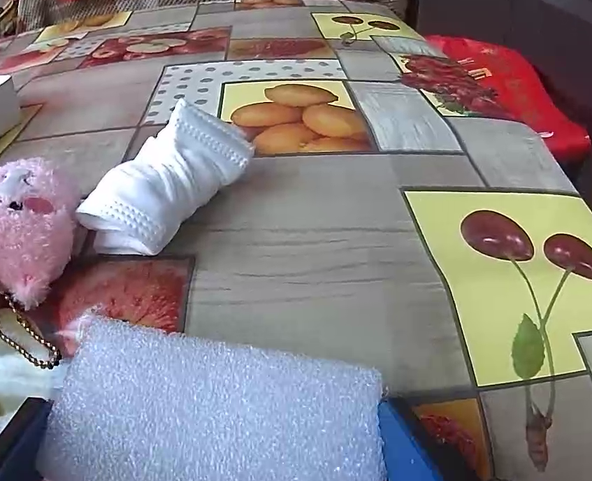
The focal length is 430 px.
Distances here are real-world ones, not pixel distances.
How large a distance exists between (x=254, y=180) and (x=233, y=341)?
10.5 centimetres

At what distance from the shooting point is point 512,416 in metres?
0.127

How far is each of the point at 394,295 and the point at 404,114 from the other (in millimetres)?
172

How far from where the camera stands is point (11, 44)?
543 mm

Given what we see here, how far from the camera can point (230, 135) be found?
0.205 metres

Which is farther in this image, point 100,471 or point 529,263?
point 529,263

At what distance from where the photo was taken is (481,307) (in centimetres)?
16.4

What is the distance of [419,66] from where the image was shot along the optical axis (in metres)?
0.379

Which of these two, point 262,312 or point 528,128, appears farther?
point 528,128

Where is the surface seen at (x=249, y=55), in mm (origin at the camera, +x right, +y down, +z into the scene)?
(-38, -180, 390)

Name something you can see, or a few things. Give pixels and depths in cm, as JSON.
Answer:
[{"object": "white foam block", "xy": [220, 433], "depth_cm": 10.1}]

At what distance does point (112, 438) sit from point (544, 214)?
0.233m

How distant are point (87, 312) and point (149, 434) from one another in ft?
0.247

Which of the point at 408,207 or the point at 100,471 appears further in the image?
the point at 408,207

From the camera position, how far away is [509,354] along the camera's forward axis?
14.6cm

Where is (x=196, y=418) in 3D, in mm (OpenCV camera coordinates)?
(-25, 46, 102)

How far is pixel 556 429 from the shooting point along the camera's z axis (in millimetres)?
122

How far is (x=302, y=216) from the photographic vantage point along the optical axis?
0.676 ft
